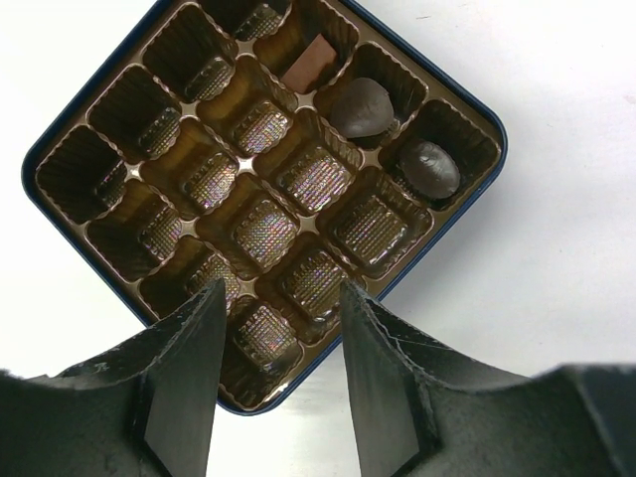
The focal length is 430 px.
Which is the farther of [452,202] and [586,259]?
[586,259]

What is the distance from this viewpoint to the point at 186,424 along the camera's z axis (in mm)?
85

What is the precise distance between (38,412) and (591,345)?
26.6 centimetres

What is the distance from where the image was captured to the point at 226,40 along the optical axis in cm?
22.4

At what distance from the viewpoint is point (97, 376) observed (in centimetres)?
6.6

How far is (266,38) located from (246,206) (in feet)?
0.293

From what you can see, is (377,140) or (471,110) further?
(377,140)

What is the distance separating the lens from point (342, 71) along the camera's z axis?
8.54 inches

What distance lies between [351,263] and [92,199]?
0.159 metres

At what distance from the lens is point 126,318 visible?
0.262m

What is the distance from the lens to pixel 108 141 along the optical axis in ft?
0.737

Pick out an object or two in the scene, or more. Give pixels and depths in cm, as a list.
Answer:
- dark blue gridded box (264,224): 25.0 cm

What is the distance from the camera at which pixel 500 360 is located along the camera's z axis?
0.792 ft

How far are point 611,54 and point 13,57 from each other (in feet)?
1.236

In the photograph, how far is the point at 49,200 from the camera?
0.216 metres

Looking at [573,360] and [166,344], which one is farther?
[573,360]

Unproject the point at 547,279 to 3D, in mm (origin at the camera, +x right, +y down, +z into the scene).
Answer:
(124, 22, 242)

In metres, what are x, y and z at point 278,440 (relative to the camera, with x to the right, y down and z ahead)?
(-0.023, 0.118, 0.249)
